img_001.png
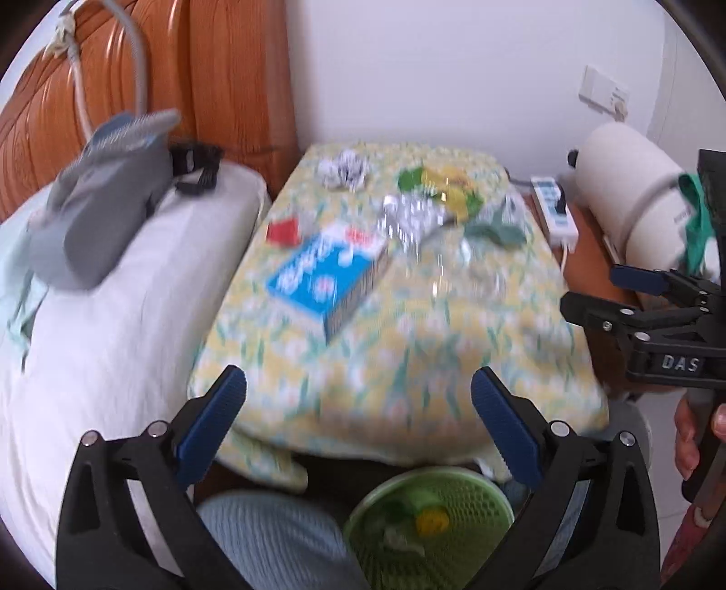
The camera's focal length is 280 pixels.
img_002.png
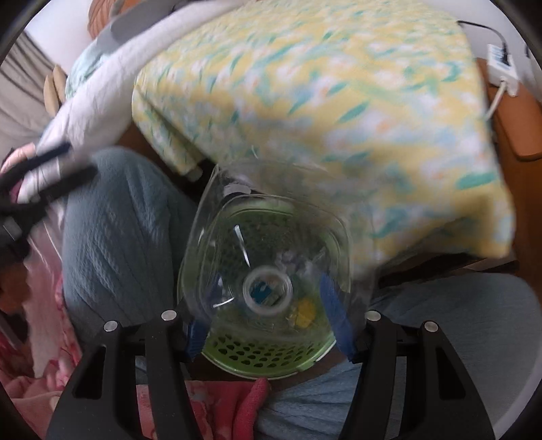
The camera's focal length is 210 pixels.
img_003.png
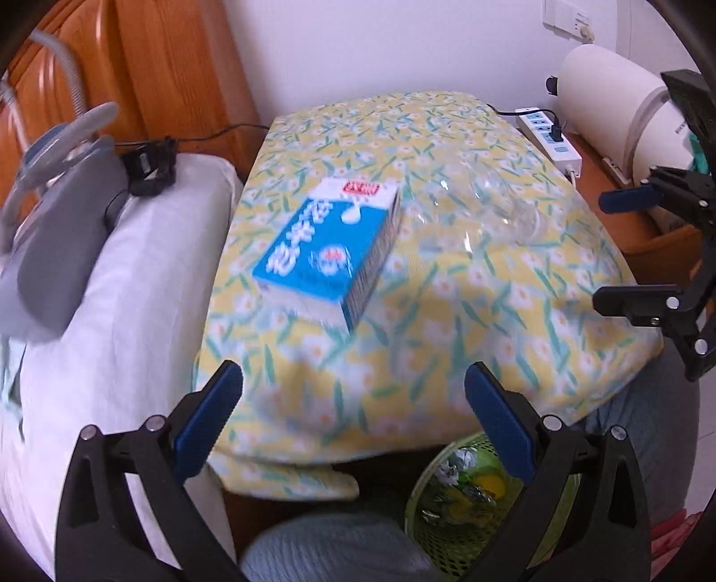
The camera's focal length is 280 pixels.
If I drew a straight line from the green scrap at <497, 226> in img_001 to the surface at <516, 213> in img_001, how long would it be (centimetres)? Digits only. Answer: 4.7
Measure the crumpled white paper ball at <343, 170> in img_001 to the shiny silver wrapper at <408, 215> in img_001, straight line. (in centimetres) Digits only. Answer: 13.1
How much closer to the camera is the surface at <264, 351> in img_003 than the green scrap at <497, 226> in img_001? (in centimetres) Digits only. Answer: 11.3
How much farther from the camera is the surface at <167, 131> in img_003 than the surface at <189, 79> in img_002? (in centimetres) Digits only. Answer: 13.5
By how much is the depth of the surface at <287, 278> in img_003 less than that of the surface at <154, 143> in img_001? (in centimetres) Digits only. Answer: 12.4
